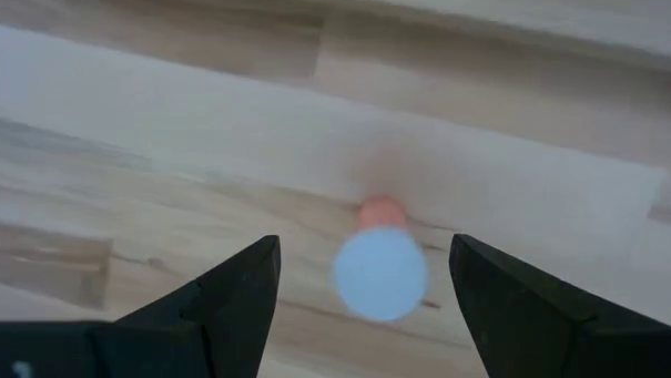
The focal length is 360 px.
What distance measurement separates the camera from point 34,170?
181 millimetres

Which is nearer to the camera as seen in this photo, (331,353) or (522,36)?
(522,36)

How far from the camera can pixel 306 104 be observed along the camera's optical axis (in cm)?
16.1

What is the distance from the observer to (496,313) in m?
0.081

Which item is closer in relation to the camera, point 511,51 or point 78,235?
point 511,51

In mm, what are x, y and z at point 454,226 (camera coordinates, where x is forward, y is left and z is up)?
(160, -53, -17)

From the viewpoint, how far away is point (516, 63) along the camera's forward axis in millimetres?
149

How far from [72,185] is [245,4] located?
12.5 centimetres

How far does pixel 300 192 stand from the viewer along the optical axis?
0.167 metres

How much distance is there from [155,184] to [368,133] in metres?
0.107

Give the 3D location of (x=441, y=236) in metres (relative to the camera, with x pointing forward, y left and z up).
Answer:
(0.161, -0.048, -0.021)

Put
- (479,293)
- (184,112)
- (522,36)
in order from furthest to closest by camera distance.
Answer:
1. (184,112)
2. (522,36)
3. (479,293)

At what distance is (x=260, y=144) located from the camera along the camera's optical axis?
0.166 metres

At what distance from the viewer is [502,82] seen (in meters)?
0.150

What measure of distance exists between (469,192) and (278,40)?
4.26 inches

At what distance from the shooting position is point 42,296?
0.190 m

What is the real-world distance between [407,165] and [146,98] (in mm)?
127

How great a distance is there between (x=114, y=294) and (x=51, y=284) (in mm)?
37

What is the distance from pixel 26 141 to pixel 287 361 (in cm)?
17.4

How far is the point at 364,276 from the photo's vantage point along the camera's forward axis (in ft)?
0.326

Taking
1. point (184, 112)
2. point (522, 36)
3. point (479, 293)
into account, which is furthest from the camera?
point (184, 112)

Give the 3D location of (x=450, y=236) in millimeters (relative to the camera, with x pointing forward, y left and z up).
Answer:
(161, -52, -21)

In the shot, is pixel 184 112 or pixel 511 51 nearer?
pixel 511 51
